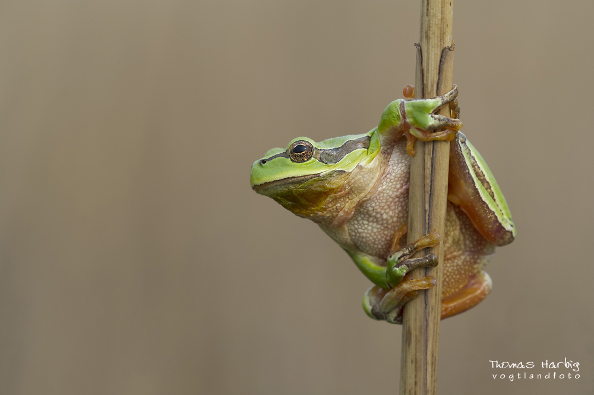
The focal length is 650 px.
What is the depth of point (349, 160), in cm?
10.0
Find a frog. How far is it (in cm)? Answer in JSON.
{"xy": [380, 204], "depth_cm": 10.2}
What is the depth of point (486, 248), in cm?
10.9
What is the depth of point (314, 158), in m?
0.10
